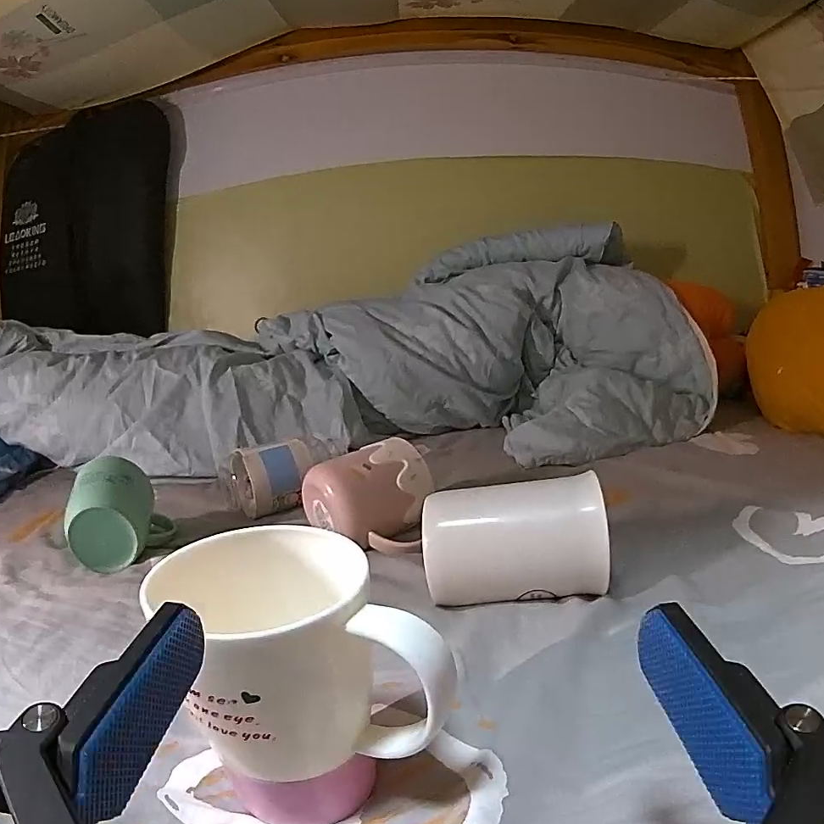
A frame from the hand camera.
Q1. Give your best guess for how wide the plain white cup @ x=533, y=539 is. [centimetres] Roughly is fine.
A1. Around 7 cm, I'd say.

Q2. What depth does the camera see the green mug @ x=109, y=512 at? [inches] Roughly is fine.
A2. The depth is 16 in.

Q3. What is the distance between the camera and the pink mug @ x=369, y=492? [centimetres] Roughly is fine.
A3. I'd estimate 42 cm.

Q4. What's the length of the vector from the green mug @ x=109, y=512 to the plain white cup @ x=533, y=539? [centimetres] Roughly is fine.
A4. My estimate is 35 cm.

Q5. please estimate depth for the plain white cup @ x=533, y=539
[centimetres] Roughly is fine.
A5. 30 cm.

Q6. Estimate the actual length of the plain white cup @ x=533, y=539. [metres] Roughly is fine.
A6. I make the plain white cup @ x=533, y=539 about 0.11 m.

